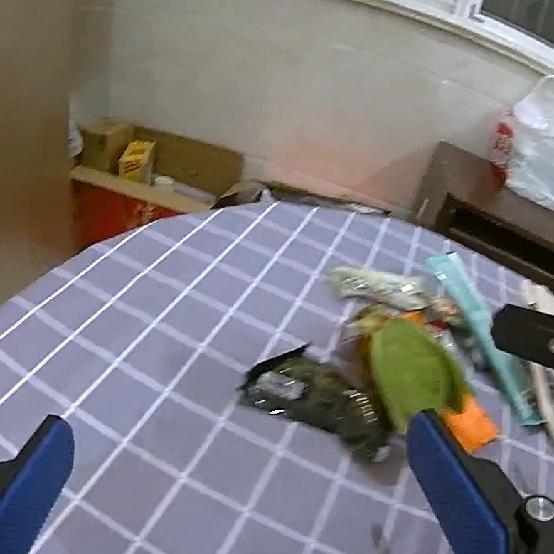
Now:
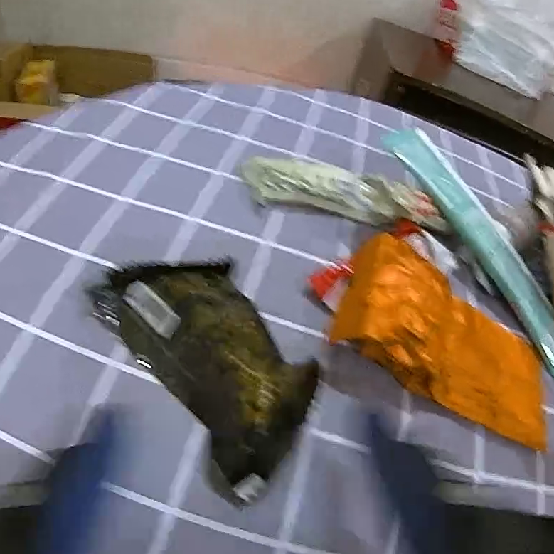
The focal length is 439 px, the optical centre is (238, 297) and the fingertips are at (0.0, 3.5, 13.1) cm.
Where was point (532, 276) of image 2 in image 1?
[515, 358]
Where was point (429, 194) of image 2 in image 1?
[452, 300]
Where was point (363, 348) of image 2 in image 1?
[372, 388]
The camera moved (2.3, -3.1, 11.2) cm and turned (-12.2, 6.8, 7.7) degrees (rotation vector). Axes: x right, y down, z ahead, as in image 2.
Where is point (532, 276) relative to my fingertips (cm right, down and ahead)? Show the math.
Match in image 1: (515, 358)
Lens distortion: too large to triangulate
Depth by eye ≈ 18.4 cm
Right of the camera ≈ 14.7 cm
Down from the camera ≈ -1.1 cm
Offset = (right, down, depth) − fingertips = (14.7, -1.1, 18.4) − (0.0, 3.5, 13.1) = (14.7, -4.6, 5.3) cm
Would the fingertips close on that exact spot? no
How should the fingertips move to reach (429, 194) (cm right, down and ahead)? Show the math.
Match in image 1: (452, 300)
Lens distortion: too large to triangulate
Depth by eye ≈ 19.7 cm
Right of the camera ≈ 9.4 cm
Down from the camera ≈ -5.1 cm
Offset = (right, down, depth) − fingertips = (9.4, -5.1, 19.7) − (0.0, 3.5, 13.1) = (9.4, -8.6, 6.6) cm
Would the fingertips close on that exact spot? no
